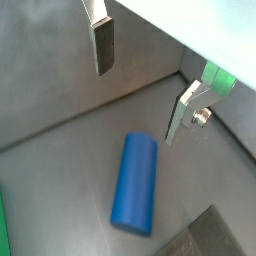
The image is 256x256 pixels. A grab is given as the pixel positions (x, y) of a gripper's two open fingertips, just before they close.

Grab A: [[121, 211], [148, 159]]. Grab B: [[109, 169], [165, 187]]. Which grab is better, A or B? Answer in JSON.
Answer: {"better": "B", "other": "too_narrow"}

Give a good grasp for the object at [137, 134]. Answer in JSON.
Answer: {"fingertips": [[111, 177], [161, 190]]}

